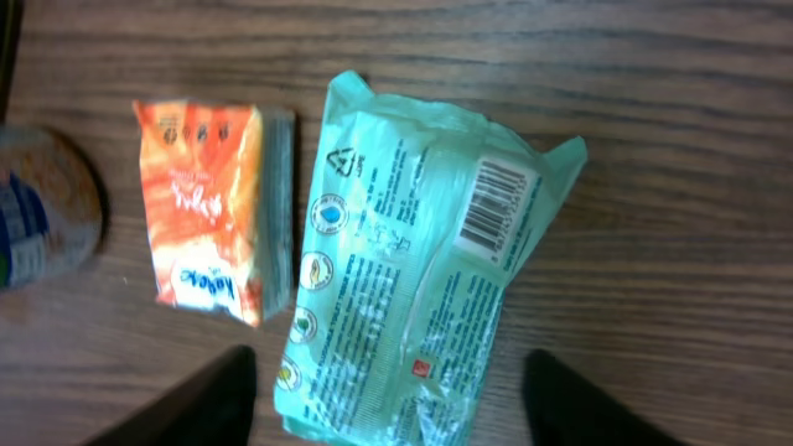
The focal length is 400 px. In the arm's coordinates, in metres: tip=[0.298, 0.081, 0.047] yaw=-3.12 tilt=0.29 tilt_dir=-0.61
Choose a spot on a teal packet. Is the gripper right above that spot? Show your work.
Teal packet: at (436, 198)
Spot straight below the gripper: (418, 305)
Offset right in the picture ≈ 0.005 m
Offset up in the picture ≈ 0.034 m
Picture right, in the arm's axes = (cos(yaw), sin(yaw)) = (cos(-3.12), sin(-3.12)) = (-1.000, -0.022)
Picture up, in the arm's axes = (-sin(yaw), cos(yaw)) = (0.022, -1.000)
Move = offset right × picture right + offset up × picture up = 0.005 × (-1.000, -0.022) + 0.034 × (0.022, -1.000) = (-0.004, -0.034) m
Goal = tip + move = (0.298, 0.081) + (-0.004, -0.034) = (0.294, 0.047) m
Length of the move = √((-0.004)² + (-0.034)²) = 0.034 m
Lined up (within 0.02 m)? 0.034 ≥ 0.02, so no
